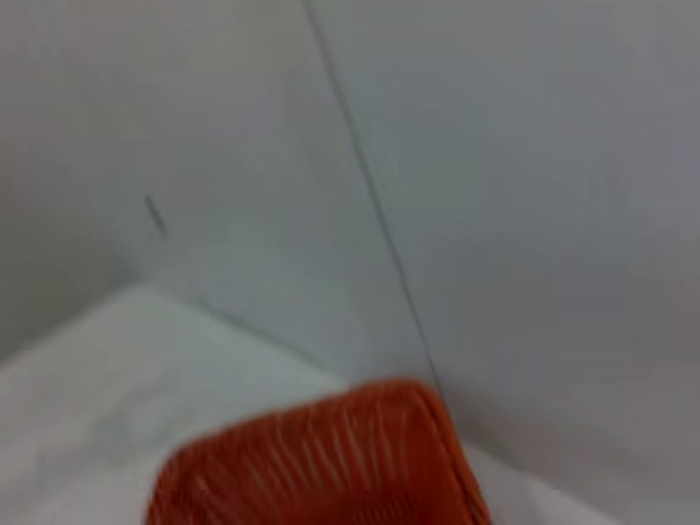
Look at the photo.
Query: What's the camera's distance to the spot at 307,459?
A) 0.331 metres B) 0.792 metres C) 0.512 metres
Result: C
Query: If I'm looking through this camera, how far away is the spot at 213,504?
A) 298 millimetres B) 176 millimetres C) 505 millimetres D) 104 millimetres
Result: C
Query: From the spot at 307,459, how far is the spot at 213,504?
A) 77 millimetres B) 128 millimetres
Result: A
